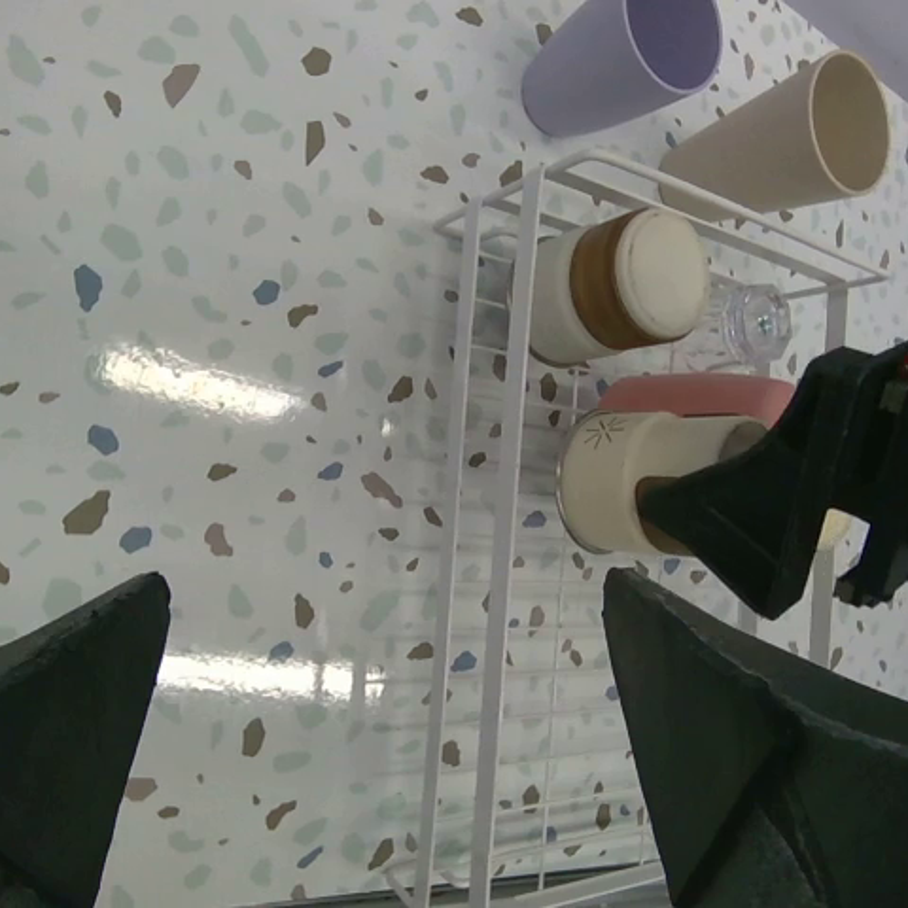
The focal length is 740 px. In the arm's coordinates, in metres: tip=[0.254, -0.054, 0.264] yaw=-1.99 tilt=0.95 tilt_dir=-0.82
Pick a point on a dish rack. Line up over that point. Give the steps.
Dish rack: pixel (532, 799)
Going straight down, the gripper lands at: (161, 512)
Gap right in the picture ≈ 0.237 m
Gap up in the picture ≈ -0.199 m
Picture right, in the arm's axes = (cos(yaw), sin(yaw)) = (cos(-1.99), sin(-1.99)) = (-0.407, -0.913)
Picture up, in the arm's axes = (-sin(yaw), cos(yaw)) = (0.913, -0.407)
Move = gap right × picture right + gap up × picture up = 0.237 × (-0.407, -0.913) + (-0.199) × (0.913, -0.407) = (-0.278, -0.135) m
Goal = tip + move = (0.254, -0.054) + (-0.278, -0.135) = (-0.024, -0.189) m
Length of the move = √((-0.278)² + (-0.135)²) = 0.309 m
Lined up already (within 0.02 m)? 0.309 ≥ 0.02, so no
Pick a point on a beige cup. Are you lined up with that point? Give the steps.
Beige cup: pixel (808, 142)
Going straight down, the gripper lands at: (161, 512)
Gap right in the picture ≈ 0.340 m
Gap up in the picture ≈ 0.214 m
Picture right, in the arm's axes = (cos(yaw), sin(yaw)) = (cos(-1.99), sin(-1.99)) = (-0.407, -0.913)
Picture up, in the arm's axes = (-sin(yaw), cos(yaw)) = (0.913, -0.407)
Move = gap right × picture right + gap up × picture up = 0.340 × (-0.407, -0.913) + 0.214 × (0.913, -0.407) = (0.057, -0.398) m
Goal = tip + move = (0.254, -0.054) + (0.057, -0.398) = (0.311, -0.452) m
Length of the move = √(0.057² + (-0.398)²) = 0.402 m
Lined up (within 0.02 m)? 0.402 ≥ 0.02, so no
